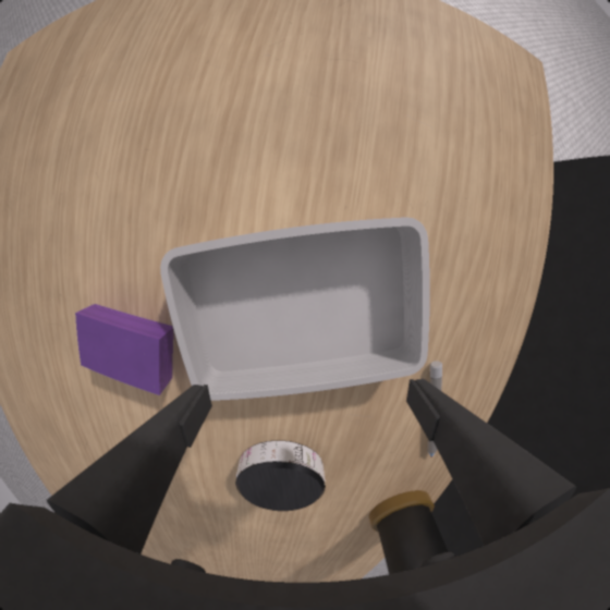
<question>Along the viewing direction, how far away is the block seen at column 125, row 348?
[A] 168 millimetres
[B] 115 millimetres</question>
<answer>A</answer>
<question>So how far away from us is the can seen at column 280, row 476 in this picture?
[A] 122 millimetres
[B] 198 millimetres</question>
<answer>B</answer>
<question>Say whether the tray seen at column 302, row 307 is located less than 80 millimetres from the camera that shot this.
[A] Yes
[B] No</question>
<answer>B</answer>
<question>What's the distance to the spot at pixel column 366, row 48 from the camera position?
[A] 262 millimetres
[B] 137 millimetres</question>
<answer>B</answer>
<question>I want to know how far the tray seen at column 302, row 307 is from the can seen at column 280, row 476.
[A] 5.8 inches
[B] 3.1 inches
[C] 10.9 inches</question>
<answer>A</answer>
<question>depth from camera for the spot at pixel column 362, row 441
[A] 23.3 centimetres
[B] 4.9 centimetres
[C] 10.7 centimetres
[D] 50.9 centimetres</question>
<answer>A</answer>
